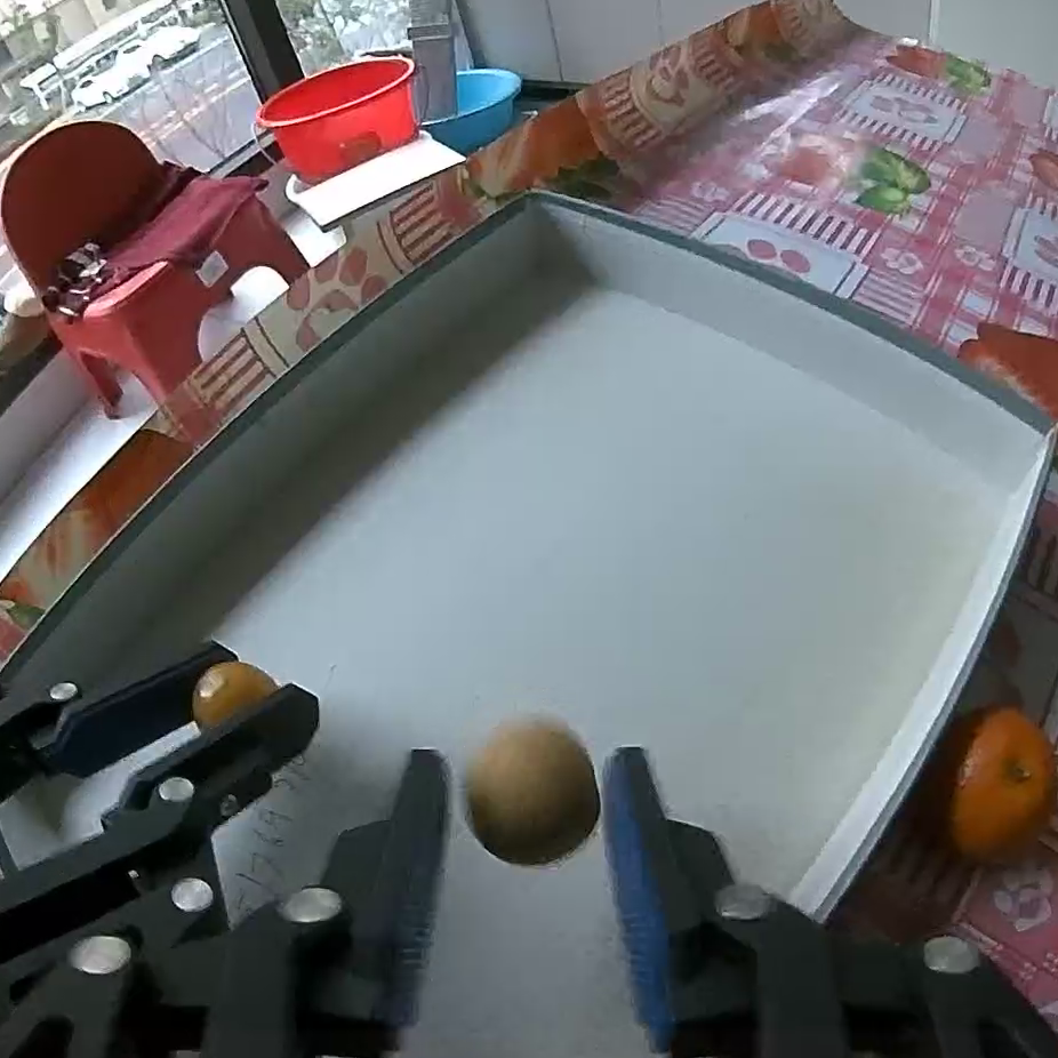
Switching this landscape shot to portrait by rotating it 90 degrees to the left, is the round tan fruit at (535, 804) above or below the mandarin at (1003, 782)?
=> Below
In a mirror-image copy of this picture, where would the mandarin at (1003, 782) be relative to the round tan fruit at (535, 804): right or left?
=> Left
